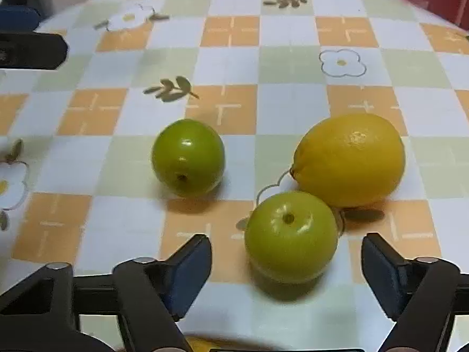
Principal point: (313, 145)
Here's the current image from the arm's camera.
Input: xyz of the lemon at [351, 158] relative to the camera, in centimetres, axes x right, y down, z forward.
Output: (3.3, 0.5, 20.7)
